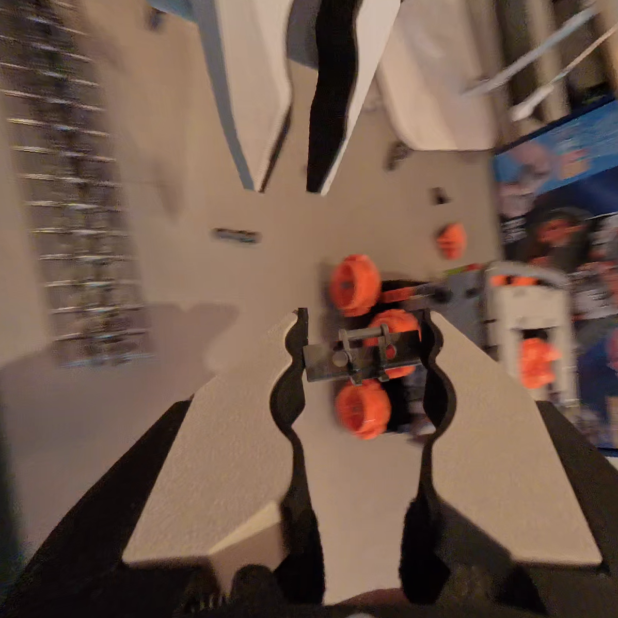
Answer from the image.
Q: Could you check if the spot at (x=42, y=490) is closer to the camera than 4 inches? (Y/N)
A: N.
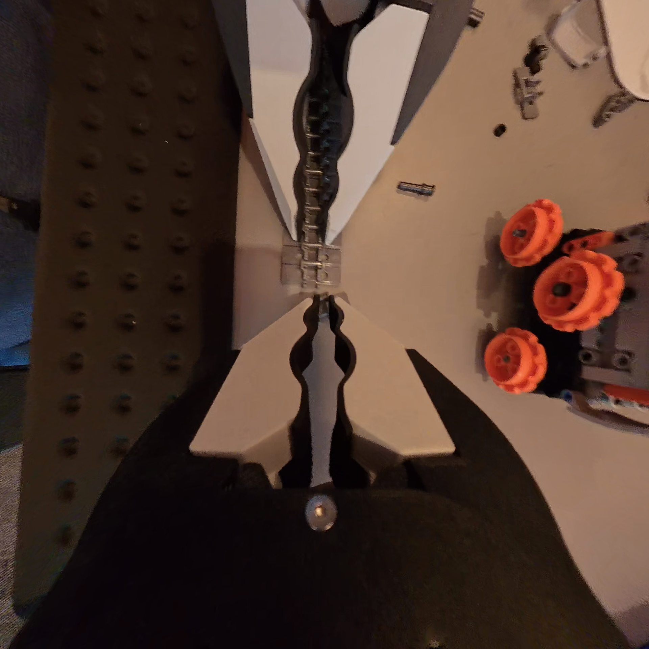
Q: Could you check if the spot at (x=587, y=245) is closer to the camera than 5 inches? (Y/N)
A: N.
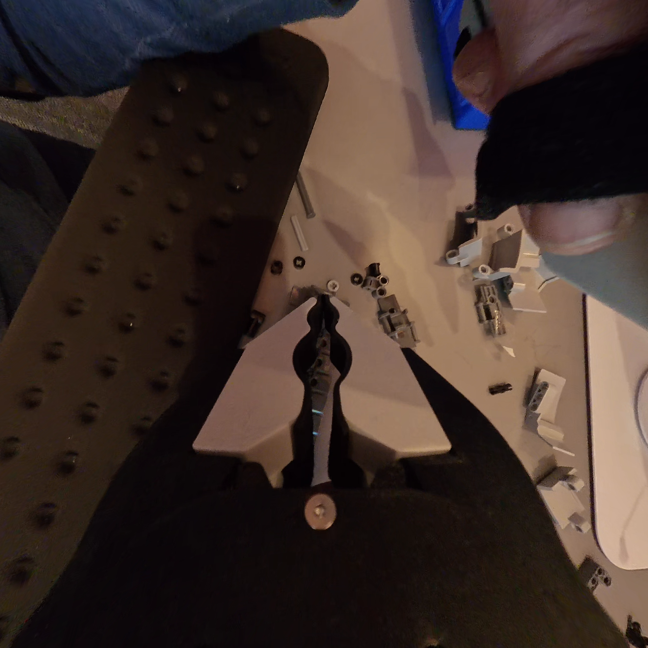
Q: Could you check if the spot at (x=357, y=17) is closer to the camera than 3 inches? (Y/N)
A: N.
